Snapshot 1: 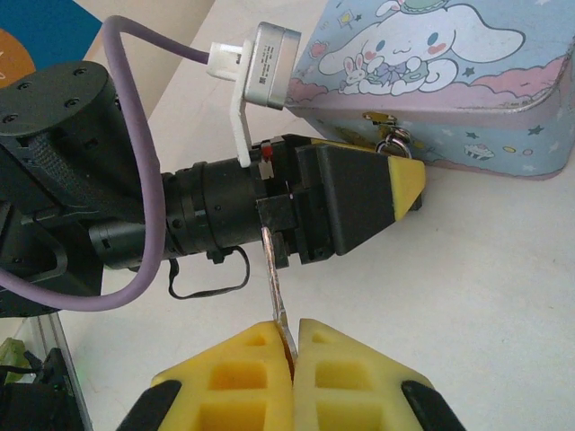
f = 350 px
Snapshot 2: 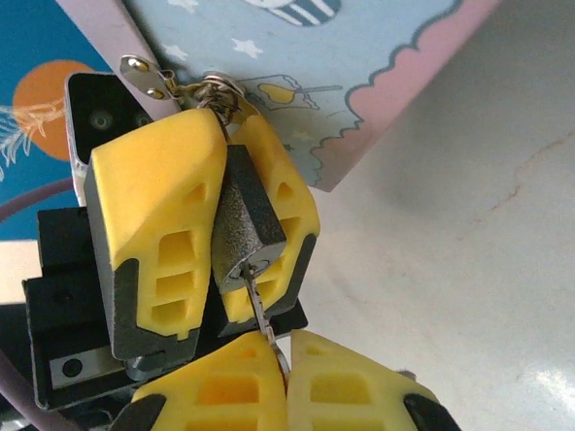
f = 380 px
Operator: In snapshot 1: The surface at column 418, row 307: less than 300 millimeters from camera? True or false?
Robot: True.
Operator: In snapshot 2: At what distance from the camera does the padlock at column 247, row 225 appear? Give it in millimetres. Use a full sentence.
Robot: The image puts the padlock at column 247, row 225 at a depth of 84 millimeters.
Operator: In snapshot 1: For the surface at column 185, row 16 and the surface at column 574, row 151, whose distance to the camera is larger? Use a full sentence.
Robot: Seen from the camera, of the surface at column 185, row 16 and the surface at column 574, row 151 the further one is the surface at column 185, row 16.
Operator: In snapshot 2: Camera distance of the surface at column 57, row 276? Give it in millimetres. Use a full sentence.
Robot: The surface at column 57, row 276 appears at a camera distance of 131 millimeters.
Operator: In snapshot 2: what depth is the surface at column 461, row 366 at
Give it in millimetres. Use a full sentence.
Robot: The surface at column 461, row 366 has a depth from the camera of 160 millimeters.
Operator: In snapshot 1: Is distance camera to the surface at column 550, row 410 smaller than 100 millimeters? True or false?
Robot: False.
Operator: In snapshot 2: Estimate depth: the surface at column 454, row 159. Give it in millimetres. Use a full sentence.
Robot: The distance between the lens and the surface at column 454, row 159 is 162 millimeters.
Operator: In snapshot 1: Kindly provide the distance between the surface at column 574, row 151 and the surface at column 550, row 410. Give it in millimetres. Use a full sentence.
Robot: The Euclidean distance from the surface at column 574, row 151 to the surface at column 550, row 410 measures 136 millimeters.
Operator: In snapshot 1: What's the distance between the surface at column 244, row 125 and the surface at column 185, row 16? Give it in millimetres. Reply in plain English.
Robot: Straight-line distance, the surface at column 244, row 125 to the surface at column 185, row 16: 669 millimeters.
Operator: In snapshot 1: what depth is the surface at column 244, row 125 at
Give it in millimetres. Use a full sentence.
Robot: Relative to the camera, the surface at column 244, row 125 sits at a depth of 196 millimeters.
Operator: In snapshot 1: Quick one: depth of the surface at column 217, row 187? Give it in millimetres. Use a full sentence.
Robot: The camera is separated from the surface at column 217, row 187 by 203 millimeters.
